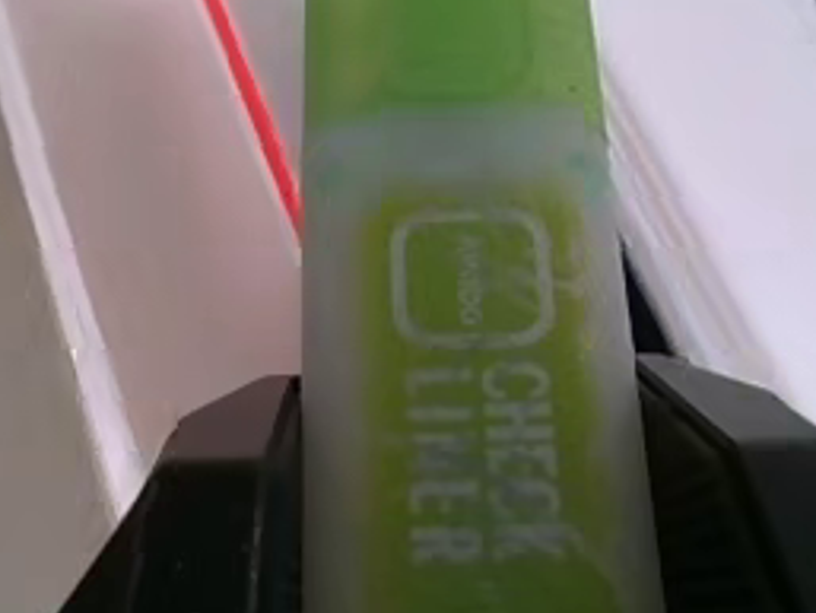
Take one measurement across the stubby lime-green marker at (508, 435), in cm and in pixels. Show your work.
Actual span ≈ 2.2 cm
Opposite edges: (306, 435), (639, 435)
Apparent span = 639 - 306 = 333 px
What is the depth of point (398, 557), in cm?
7.9
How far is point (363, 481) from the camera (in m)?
0.08
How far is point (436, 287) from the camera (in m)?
0.09
